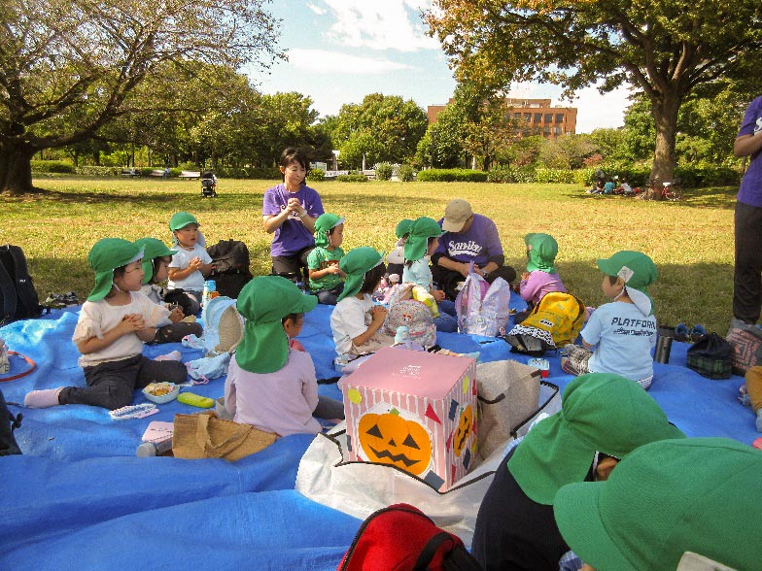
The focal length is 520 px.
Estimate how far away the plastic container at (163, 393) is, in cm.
347.5
